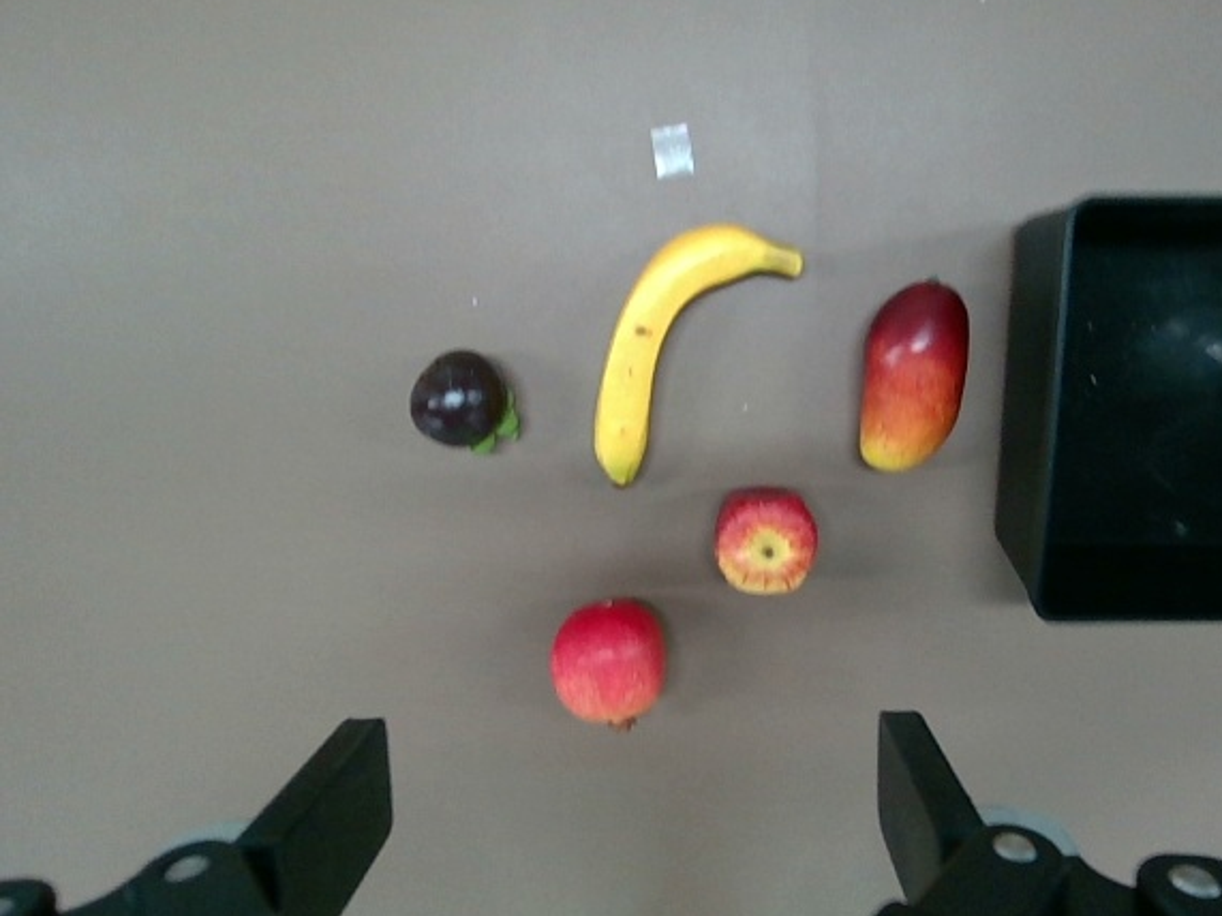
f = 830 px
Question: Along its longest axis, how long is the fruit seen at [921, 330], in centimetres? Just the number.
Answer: 11.4

